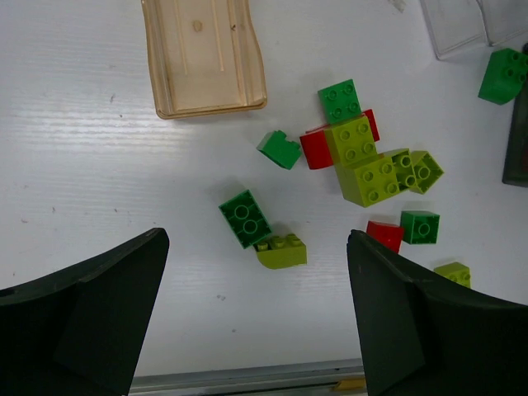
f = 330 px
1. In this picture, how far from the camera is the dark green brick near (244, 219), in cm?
roughly 30.0 centimetres
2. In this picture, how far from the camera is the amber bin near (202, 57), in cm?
roughly 28.5 centimetres
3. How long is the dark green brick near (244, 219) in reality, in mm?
roughly 47 millimetres
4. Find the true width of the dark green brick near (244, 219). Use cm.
roughly 3.2 centimetres
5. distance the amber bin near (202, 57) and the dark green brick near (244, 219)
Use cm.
roughly 14.9 centimetres
